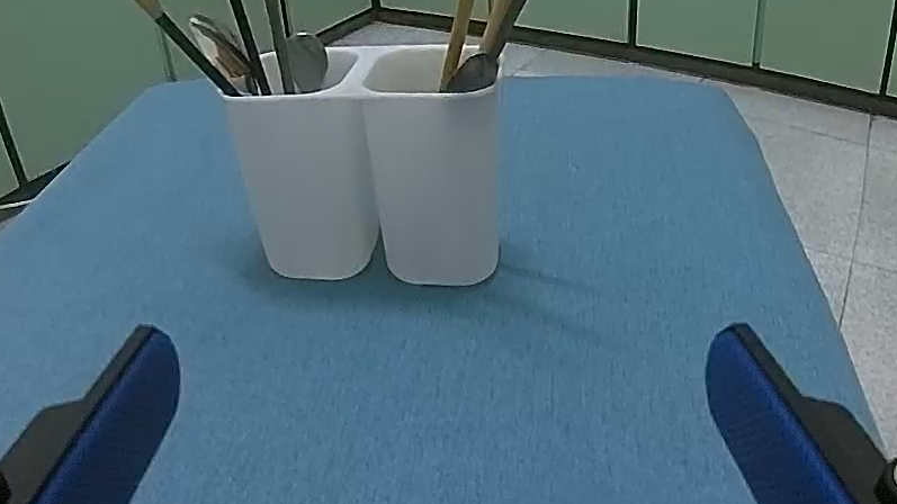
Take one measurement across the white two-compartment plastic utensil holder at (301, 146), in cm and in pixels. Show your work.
Real span ≈ 7.2 cm
Edges: (241, 172), (367, 160)
Span in pixels = √((367 - 241)² + (172 - 160)²) = 127 px
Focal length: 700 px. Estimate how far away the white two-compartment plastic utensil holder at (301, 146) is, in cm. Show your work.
Distance from the camera = focal length · real span / span in pixels = 700 · 7.2 / 127 = 39.7 cm
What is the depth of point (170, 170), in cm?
53.4
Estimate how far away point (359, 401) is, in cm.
32.3
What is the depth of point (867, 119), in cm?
155.4
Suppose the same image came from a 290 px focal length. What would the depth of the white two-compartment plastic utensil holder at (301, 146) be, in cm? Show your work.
Distance from the camera = focal length · real span / span in pixels = 290 · 7.2 / 127 = 16.4 cm
